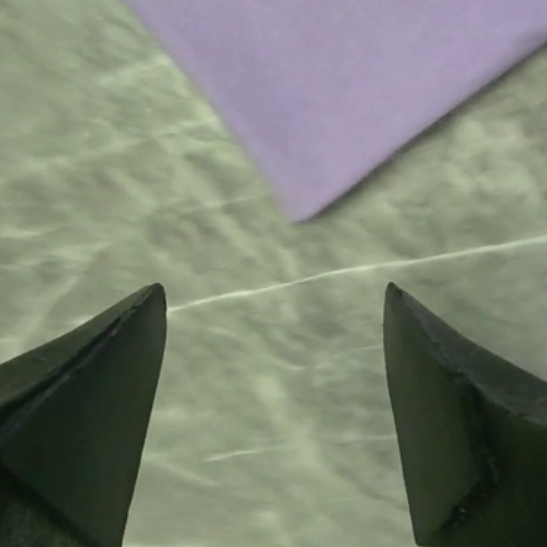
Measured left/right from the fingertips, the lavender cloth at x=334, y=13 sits 2.0 cm to the right.
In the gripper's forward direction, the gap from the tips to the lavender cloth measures 11.8 cm.
